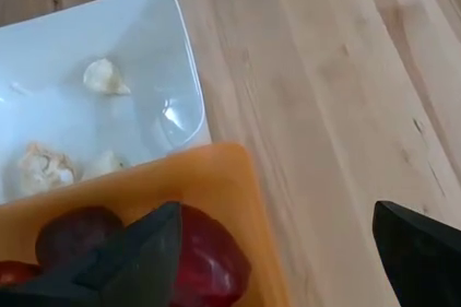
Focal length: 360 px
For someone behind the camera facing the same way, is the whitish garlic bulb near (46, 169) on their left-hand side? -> yes
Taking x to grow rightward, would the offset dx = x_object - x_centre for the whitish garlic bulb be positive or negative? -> negative
